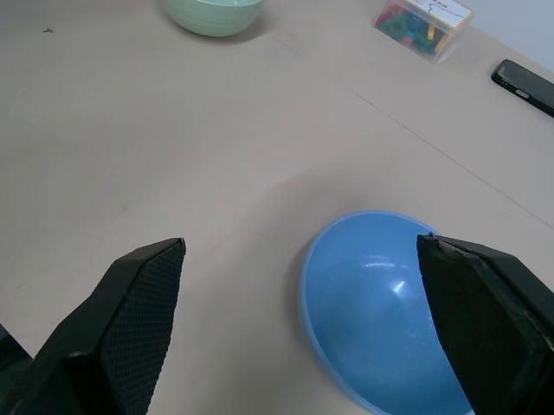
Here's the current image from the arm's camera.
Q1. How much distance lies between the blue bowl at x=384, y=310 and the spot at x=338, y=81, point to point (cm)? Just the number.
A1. 28.8

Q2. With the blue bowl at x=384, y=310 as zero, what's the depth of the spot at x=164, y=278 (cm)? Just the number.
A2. -16.8

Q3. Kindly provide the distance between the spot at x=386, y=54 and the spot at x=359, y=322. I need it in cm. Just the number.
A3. 40.8

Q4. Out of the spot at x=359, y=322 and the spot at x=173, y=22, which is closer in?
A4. spot at x=359, y=322

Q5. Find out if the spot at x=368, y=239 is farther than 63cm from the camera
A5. No

